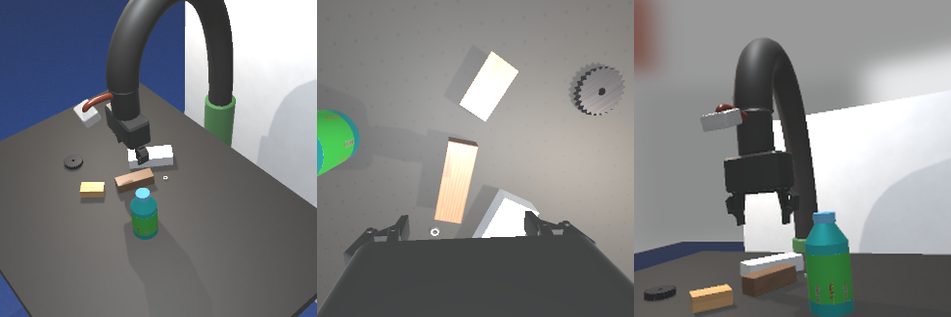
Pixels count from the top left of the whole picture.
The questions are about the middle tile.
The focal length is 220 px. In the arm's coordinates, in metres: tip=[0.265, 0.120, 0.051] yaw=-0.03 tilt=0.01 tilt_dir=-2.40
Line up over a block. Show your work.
Block: at (456, 179)
Spot straight below the gripper: (463, 186)
Gap right in the picture ≈ -0.007 m
Gap up in the picture ≈ 0.008 m
Picture right, in the arm's axes = (cos(yaw), sin(yaw)) = (cos(-0.03), sin(-0.03)) = (1.000, -0.030)
Picture up, in the arm's axes = (-sin(yaw), cos(yaw)) = (0.030, 1.000)
Move = gap right · picture right + gap up · picture up = -0.007 · (1.000, -0.030) + 0.008 · (0.030, 1.000) = (-0.007, 0.008) m
Target = tip + move = (0.265, 0.120) + (-0.007, 0.008) = (0.258, 0.128) m
Distance to move = √((-0.007)² + 0.008²) = 0.011 m
Lined up before moving (within 0.02 m)? 0.011 < 0.02, so yes
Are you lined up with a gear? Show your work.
Gear: at (606, 89)
Spot straight below the gripper: (463, 186)
Gap right in the picture ≈ 0.153 m
Gap up in the picture ≈ 0.098 m
Picture right, in the arm's axes = (cos(yaw), sin(yaw)) = (cos(-0.03), sin(-0.03)) = (1.000, -0.030)
Picture up, in the arm's axes = (-sin(yaw), cos(yaw)) = (0.030, 1.000)
Move = gap right · picture right + gap up · picture up = 0.153 · (1.000, -0.030) + 0.098 · (0.030, 1.000) = (0.156, 0.093) m
Target = tip + move = (0.265, 0.120) + (0.156, 0.093) = (0.421, 0.213) m
Distance to move = √(0.156² + 0.093²) = 0.182 m
Lined up (within 0.02 m)? 0.182 ≥ 0.02, so no
